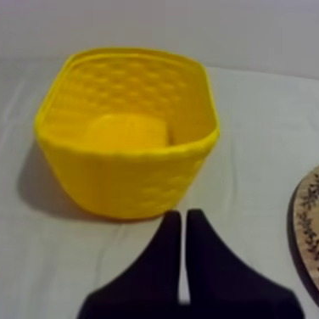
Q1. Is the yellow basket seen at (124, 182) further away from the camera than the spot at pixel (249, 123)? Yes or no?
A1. No

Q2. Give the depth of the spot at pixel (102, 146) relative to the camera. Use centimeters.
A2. 47.2 centimeters

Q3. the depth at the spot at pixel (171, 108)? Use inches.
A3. 19.6 inches

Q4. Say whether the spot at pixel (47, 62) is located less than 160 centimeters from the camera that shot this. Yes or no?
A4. Yes

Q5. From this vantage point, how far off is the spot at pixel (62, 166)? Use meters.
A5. 0.333 meters

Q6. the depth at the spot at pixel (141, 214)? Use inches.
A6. 14.7 inches

